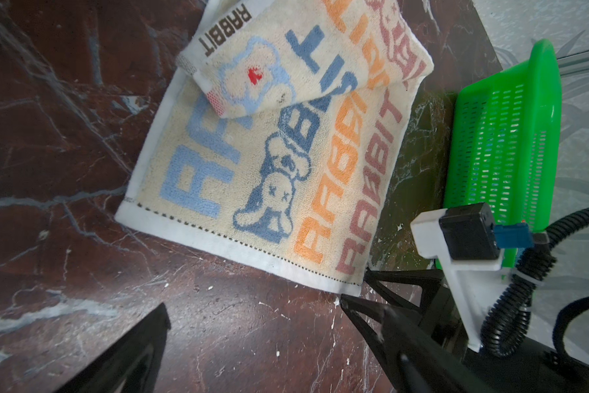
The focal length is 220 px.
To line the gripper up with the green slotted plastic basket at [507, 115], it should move 33.1 cm right and 4.4 cm up.
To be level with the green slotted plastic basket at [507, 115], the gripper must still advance 25.7 cm.
